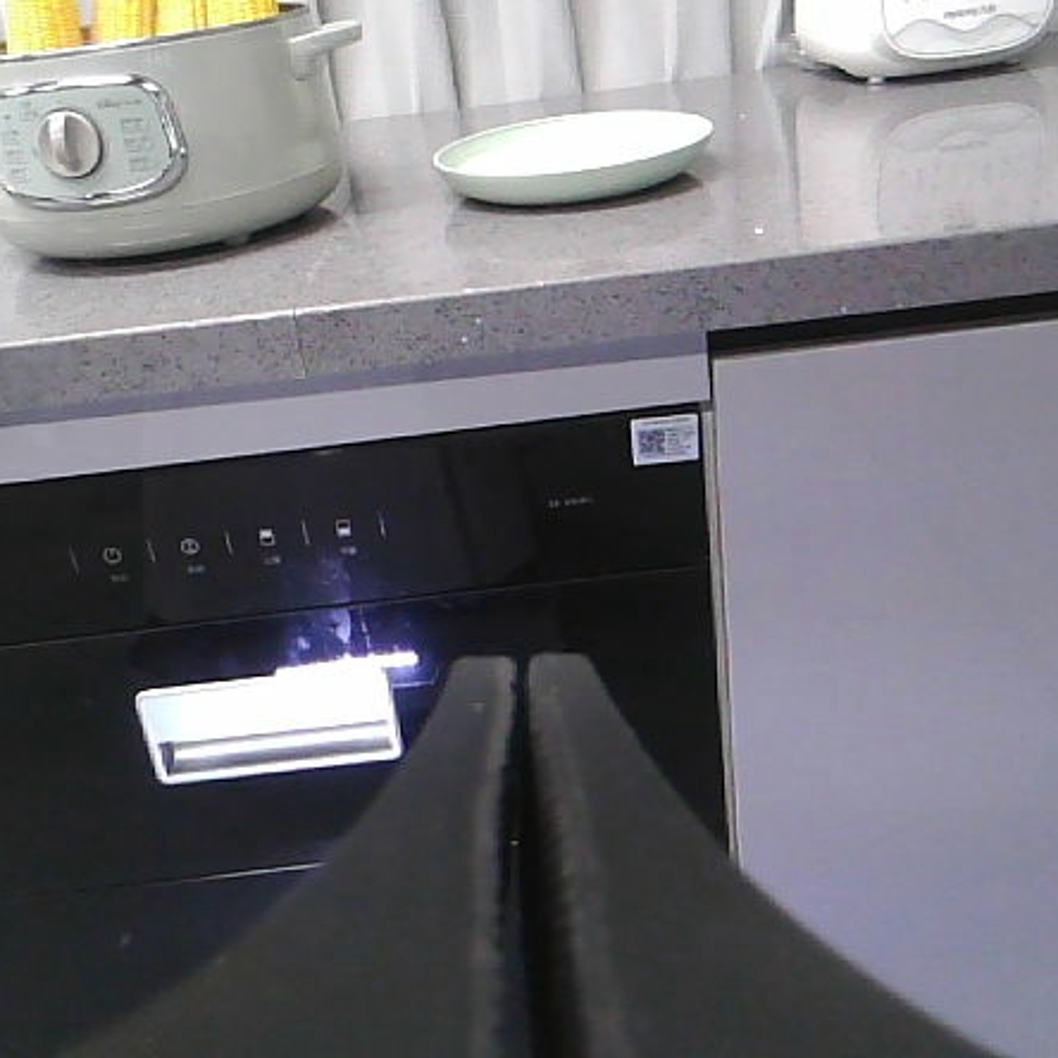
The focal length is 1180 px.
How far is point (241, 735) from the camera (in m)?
0.795
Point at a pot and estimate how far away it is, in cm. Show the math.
Pixel: (182, 139)
Edge pixels: (141, 41), (168, 249)
Apparent size = sqrt((168 - 141)^2 + (249 - 41)^2) = 210 px
Physical size: about 13.0 cm
Depth = focal length * physical size / apparent size = 1180 * 13.0 / 210 = 73.0 cm
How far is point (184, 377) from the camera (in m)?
0.668
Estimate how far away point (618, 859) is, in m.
0.057
